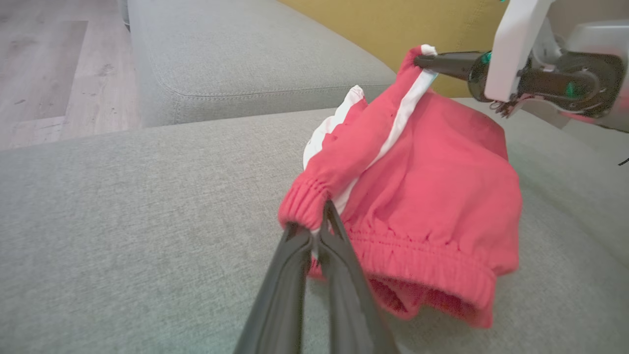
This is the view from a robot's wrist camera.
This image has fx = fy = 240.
the depth at point (x=430, y=38) in centimeters? No need to be exact. -> About 56cm.
Who's farther from the camera here, point (x=135, y=27) or point (x=545, y=56)? -> Point (x=135, y=27).
Which object, point (x=103, y=31) or point (x=567, y=255), has more distance to the camera? -> Point (x=103, y=31).
What depth would a depth sensor at the camera report for point (x=544, y=268) in centimeters? No need to be exact. -> About 17cm.
Give me the range from the camera to point (x=485, y=17). I need it in centimeters. No need to be exact. -> About 49cm.
What is the distance between point (x=545, y=56) and point (x=135, y=27), measured point to point in centimeters? No need to be exact. -> About 83cm.
So how far is point (x=544, y=268) from point (x=103, y=31) in centimeters? No need to be exact. -> About 204cm.
distance point (x=567, y=255) and point (x=430, y=38)
I need it in centimeters. No need to be exact. -> About 55cm.
